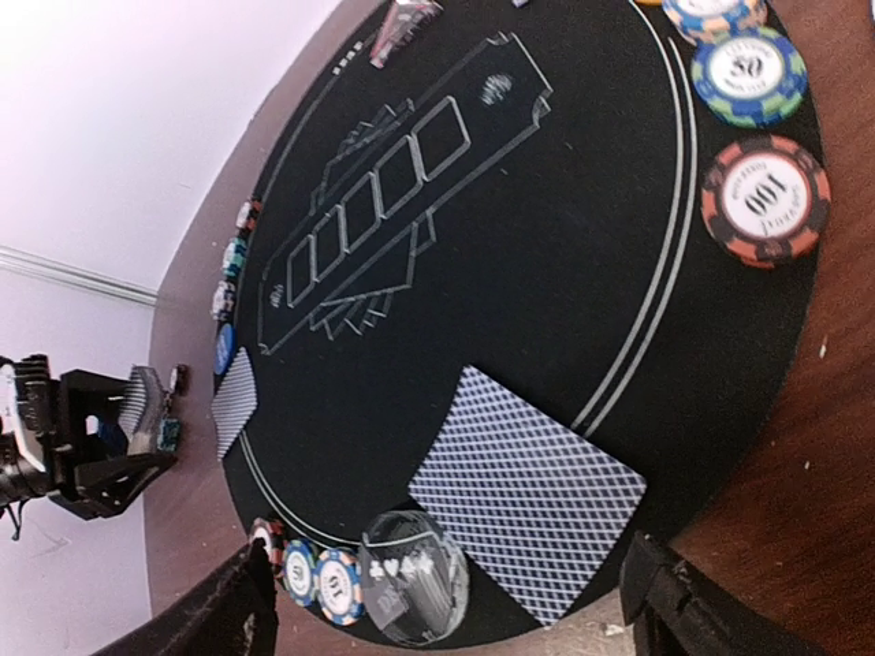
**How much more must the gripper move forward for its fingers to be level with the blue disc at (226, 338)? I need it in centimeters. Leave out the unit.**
29.4

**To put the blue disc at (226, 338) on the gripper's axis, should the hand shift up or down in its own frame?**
down

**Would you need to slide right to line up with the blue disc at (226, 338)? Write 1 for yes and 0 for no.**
0

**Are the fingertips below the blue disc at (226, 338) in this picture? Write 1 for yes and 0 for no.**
1

